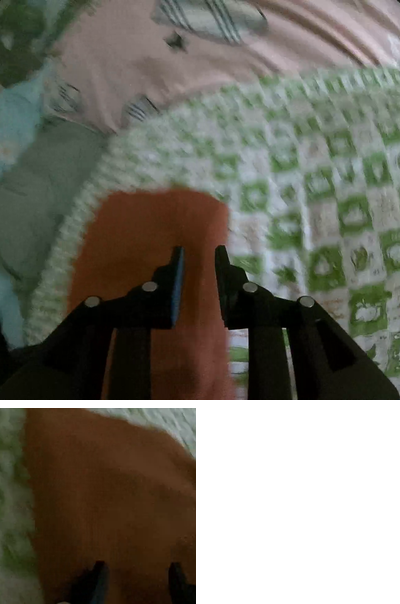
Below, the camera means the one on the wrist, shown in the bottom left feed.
Query: How long would a straight line from pixel x=100, y=537 to the orange garment @ x=115, y=495 be?
Result: 5.0 centimeters or so.
Query: So how far away from us is pixel x=100, y=537 in this picture?
Result: The depth is 18.9 centimeters.
Query: Could you estimate how far the orange garment @ x=115, y=495 is from the camera?
Result: The depth is 21.6 centimeters.
Query: Looking at this photo, what's the depth of pixel x=135, y=539?
Result: 19.5 centimeters, roughly.
